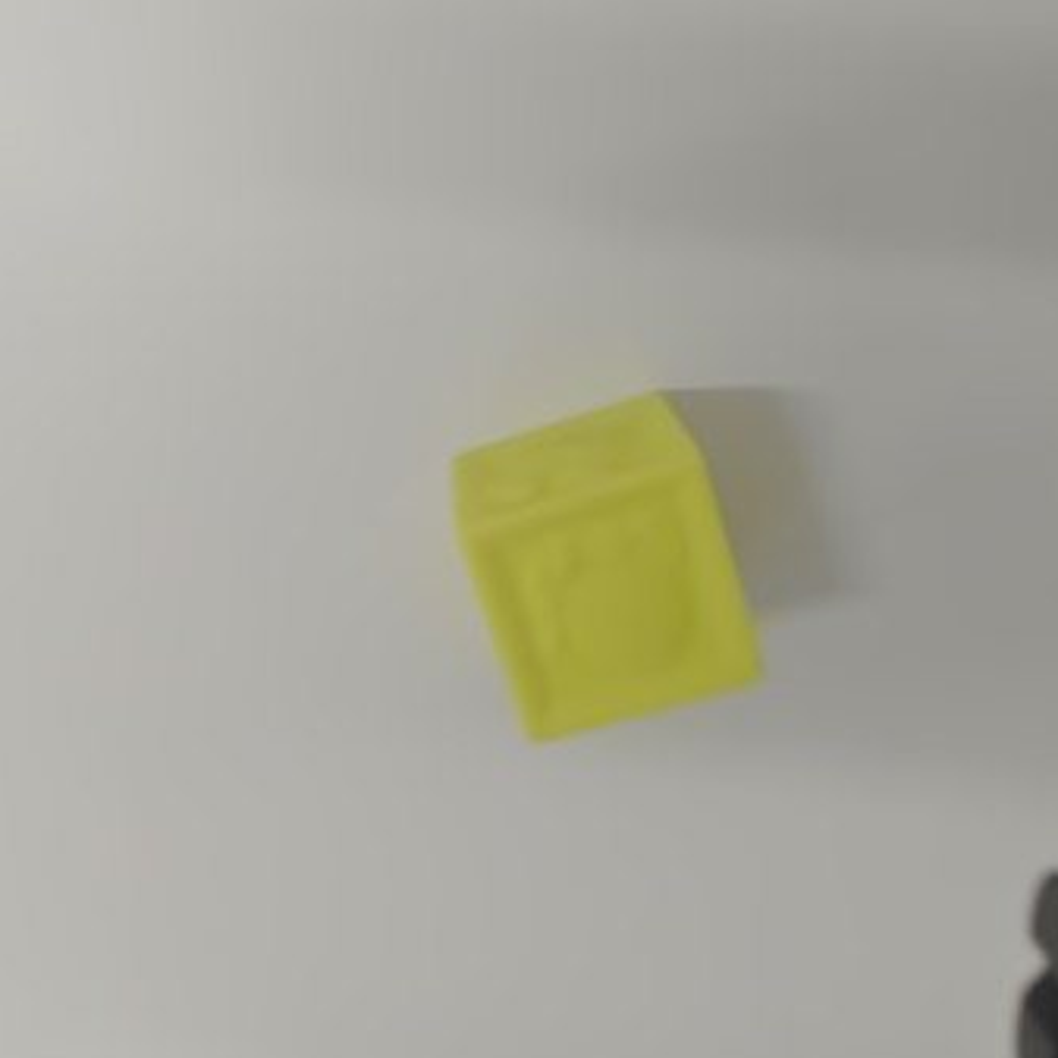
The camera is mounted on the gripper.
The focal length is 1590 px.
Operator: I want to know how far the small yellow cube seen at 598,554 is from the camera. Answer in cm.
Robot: 34.0 cm.
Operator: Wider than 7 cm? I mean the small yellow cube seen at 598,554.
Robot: No.
